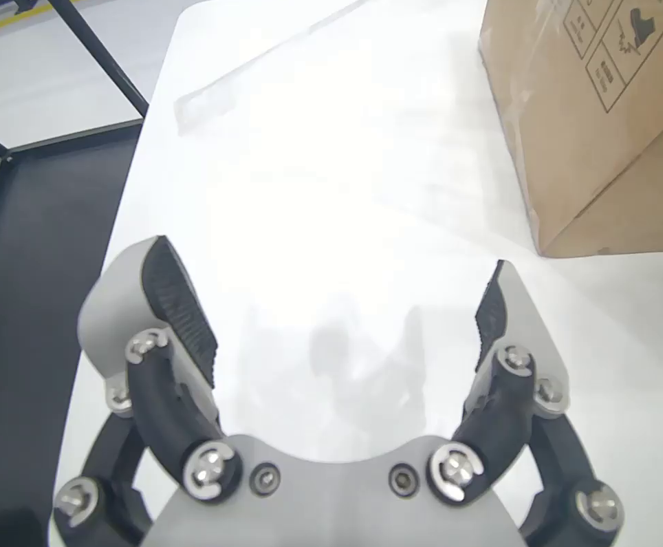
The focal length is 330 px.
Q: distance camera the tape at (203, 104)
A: It's roughly 32.9 centimeters from the lens.
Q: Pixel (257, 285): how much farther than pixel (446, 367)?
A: Something like 3.8 centimeters.
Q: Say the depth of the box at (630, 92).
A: About 12.5 centimeters from the camera.
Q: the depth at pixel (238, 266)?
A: The depth is 25.7 centimeters.
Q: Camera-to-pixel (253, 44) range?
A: It's 35.4 centimeters away.
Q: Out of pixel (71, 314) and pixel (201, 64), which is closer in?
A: Should be pixel (201, 64).
